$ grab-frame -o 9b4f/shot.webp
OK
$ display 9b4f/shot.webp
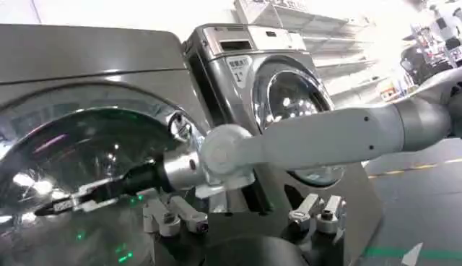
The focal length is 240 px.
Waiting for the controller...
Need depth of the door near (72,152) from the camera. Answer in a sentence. Along the camera's viewing axis, the door near (72,152) is 20.2 inches out.
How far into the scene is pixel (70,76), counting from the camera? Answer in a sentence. The estimated depth of pixel (70,76) from the camera is 21.5 inches.
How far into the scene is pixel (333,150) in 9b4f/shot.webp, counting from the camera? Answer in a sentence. Pixel (333,150) in 9b4f/shot.webp sits 11.7 inches from the camera.
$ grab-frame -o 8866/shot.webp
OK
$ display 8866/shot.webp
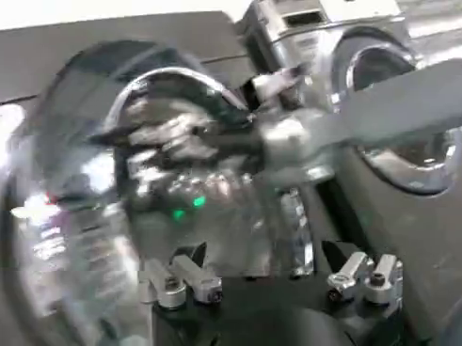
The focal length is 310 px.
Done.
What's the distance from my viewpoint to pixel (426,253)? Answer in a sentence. Pixel (426,253) is at a depth of 31.3 inches.
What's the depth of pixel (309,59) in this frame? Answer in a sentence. Seen from the camera, pixel (309,59) lies at a depth of 36.2 inches.
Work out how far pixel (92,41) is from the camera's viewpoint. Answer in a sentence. The range from the camera to pixel (92,41) is 24.9 inches.
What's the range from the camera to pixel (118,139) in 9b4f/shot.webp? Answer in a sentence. The distance between the lens and pixel (118,139) in 9b4f/shot.webp is 22.7 inches.
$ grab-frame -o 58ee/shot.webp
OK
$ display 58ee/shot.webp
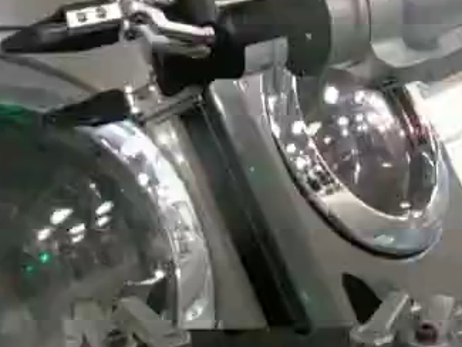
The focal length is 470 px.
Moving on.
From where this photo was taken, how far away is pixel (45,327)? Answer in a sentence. The depth of pixel (45,327) is 20.8 inches.
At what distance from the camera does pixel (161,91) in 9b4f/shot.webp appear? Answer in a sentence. Pixel (161,91) in 9b4f/shot.webp lies at roughly 27.3 inches from the camera.
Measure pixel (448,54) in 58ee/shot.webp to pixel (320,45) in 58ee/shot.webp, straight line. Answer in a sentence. distance from pixel (448,54) in 58ee/shot.webp to pixel (320,45) in 58ee/shot.webp is roughly 4.1 inches
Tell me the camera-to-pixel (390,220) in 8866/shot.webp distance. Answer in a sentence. Pixel (390,220) in 8866/shot.webp has a depth from the camera of 31.0 inches.
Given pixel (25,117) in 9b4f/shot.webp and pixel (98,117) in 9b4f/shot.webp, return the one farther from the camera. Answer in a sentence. Out of pixel (25,117) in 9b4f/shot.webp and pixel (98,117) in 9b4f/shot.webp, the one further from the camera is pixel (98,117) in 9b4f/shot.webp.
